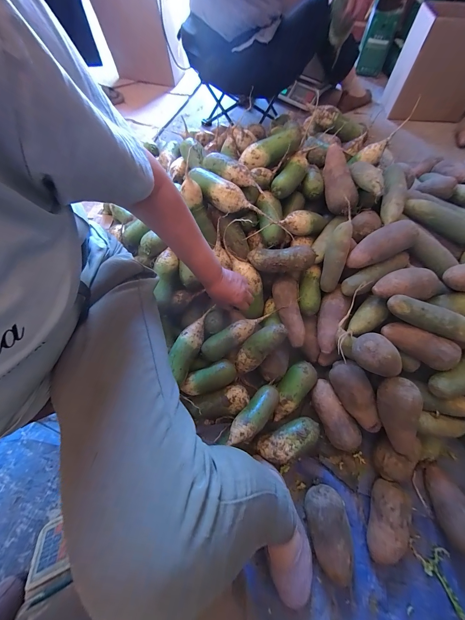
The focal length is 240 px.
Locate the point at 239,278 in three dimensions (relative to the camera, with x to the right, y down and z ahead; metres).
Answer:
(0.017, -0.072, 0.513)

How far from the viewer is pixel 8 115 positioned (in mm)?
120

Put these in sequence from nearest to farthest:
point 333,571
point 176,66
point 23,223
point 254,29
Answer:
point 23,223 → point 333,571 → point 254,29 → point 176,66

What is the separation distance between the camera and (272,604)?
50.4cm

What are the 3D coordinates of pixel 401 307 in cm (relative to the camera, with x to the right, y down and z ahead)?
(34.2, -0.8, 47.1)

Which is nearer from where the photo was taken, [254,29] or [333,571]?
[333,571]

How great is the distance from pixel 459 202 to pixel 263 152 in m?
0.586

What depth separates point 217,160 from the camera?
563 millimetres

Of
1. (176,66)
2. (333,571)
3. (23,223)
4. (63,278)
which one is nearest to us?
(23,223)

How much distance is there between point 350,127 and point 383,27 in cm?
75.2

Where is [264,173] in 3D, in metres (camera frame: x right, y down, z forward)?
(0.084, -0.358, 0.593)

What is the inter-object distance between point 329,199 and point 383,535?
2.399 ft

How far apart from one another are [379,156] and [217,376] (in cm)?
79.2

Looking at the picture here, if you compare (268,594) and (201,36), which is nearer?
(268,594)

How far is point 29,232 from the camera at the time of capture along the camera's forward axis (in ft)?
0.571

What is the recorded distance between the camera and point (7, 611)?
480 mm

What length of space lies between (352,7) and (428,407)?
3.313ft

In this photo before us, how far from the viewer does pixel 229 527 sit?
22.6 centimetres

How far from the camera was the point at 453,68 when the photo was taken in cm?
85.3

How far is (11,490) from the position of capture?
1.981ft

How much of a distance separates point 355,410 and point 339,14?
1020 millimetres

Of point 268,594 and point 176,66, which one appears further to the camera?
point 176,66

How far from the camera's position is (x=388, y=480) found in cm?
52.2
